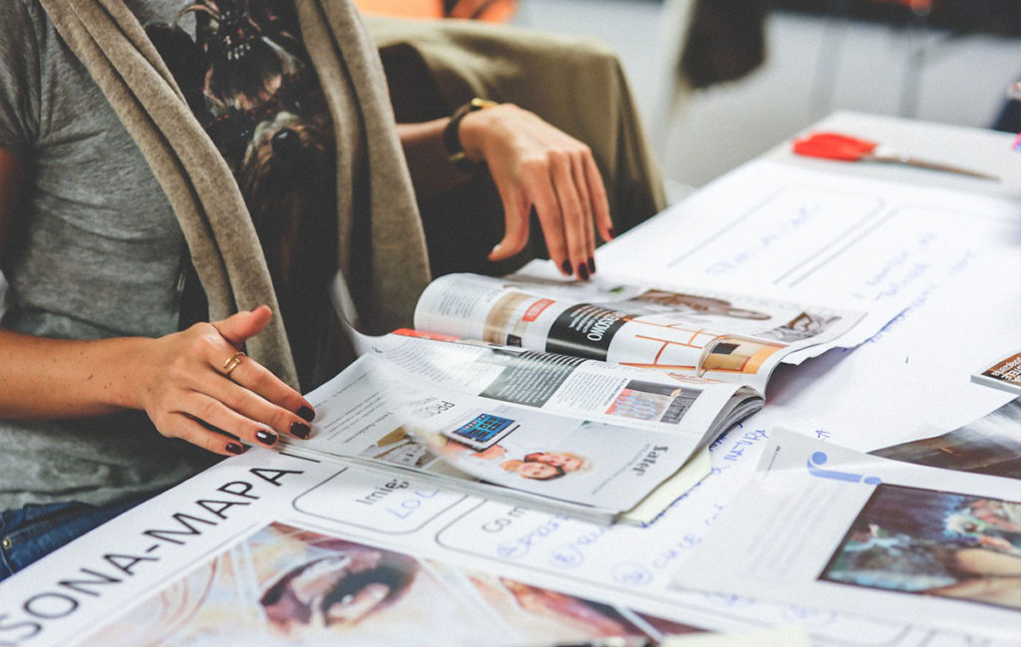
The physical length of the wristwatch comes to roughly 65mm.
Comparing the open magazine with the wristwatch, the object at greater depth is the wristwatch.
The distance from the open magazine at [563, 389] to the wristwatch at [456, 136] is 435mm.
The span of the open magazine along its longest direction is 381mm.
